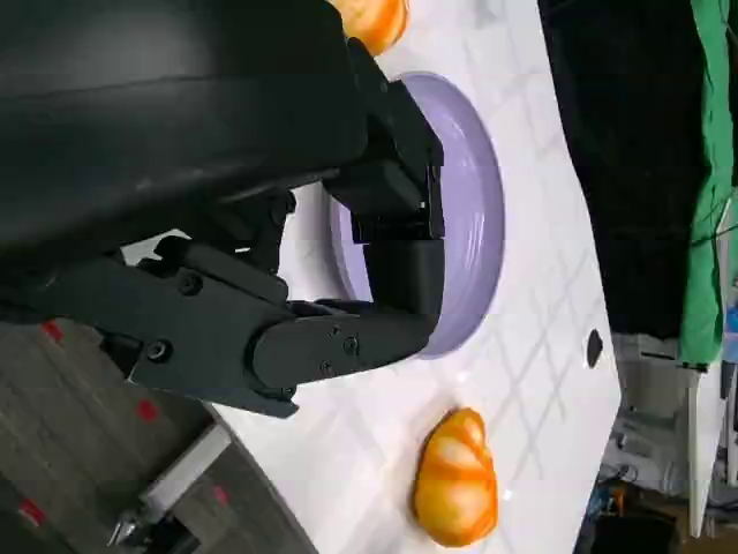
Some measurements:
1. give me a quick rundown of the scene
A black gripper is over a white table, in front of a round purple plate. Two orange and cream bread-like items sit on the table, one on either side of the plate. Past the table there's a dark area with green fabric and some clutter, and a dark wood-look floor with red marks shows on the other side.
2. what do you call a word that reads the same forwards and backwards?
It's called a palindrome.
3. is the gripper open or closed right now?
The gripper looks closed, with its fingertips together.
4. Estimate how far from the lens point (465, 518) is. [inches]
13.4 in
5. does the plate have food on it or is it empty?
The part of the plate that's visible is empty.
